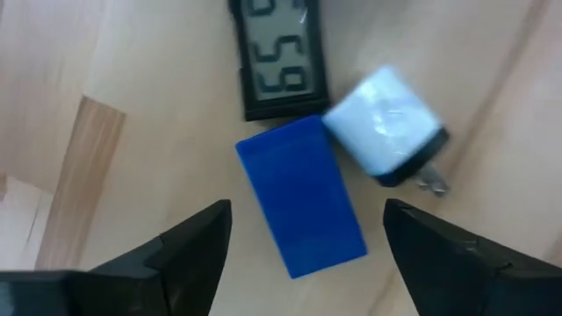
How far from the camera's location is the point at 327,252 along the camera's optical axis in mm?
115

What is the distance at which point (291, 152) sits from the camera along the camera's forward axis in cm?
10.7

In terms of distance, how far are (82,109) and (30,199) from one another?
0.189 feet

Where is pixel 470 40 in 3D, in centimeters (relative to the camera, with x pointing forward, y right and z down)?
(11.2, 7.4, -4.8)

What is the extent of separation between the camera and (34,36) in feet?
0.414

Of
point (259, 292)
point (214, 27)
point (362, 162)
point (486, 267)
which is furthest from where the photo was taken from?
point (259, 292)

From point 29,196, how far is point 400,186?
18.2cm

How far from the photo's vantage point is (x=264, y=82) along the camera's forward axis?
0.366 feet

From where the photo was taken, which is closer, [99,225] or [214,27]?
[214,27]

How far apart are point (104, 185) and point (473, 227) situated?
0.174 m

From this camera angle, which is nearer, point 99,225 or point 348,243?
point 348,243

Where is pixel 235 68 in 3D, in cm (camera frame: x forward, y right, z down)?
(12.2, -2.1, -3.9)

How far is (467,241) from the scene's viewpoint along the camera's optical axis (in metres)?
0.071

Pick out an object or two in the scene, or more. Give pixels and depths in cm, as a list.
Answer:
- small black LCD display (283,60): 11.0 cm
- blue block (303,195): 11.0 cm
- bench (133,80): 12.6 cm

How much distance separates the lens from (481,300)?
0.206 feet

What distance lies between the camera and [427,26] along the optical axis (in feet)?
0.370

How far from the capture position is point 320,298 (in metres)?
0.140

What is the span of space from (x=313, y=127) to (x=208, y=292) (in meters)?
0.065
